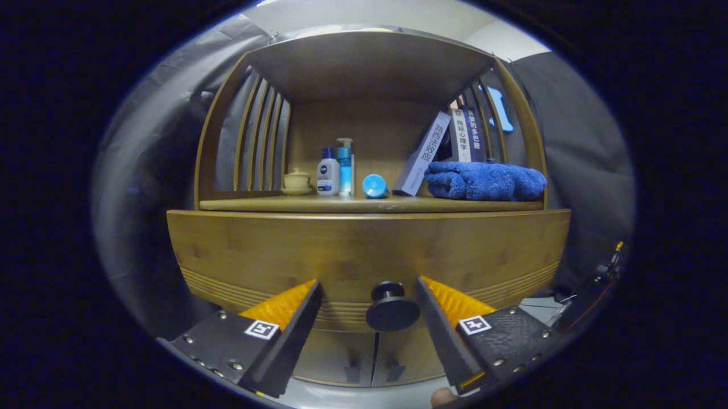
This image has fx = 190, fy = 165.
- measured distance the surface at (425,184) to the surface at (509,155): 56.9 cm
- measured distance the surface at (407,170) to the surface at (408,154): 13.4 cm
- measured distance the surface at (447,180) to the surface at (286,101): 56.9 cm
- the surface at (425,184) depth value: 39.8 cm
